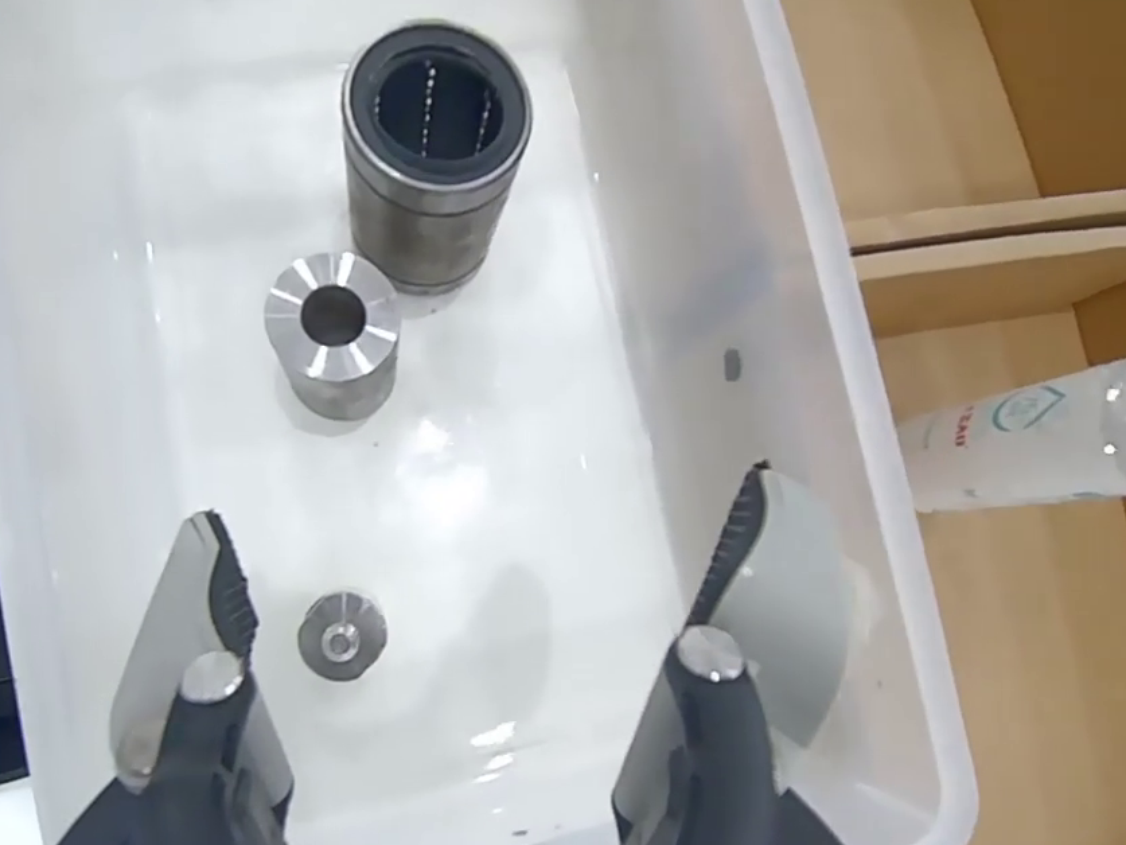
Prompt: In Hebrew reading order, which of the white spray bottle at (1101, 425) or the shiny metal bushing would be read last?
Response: the shiny metal bushing

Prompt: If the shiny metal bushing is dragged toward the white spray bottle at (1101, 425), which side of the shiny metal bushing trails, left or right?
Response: left

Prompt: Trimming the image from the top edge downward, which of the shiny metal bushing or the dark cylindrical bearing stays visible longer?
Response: the shiny metal bushing

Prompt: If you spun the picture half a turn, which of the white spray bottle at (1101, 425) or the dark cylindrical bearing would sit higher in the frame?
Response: the white spray bottle

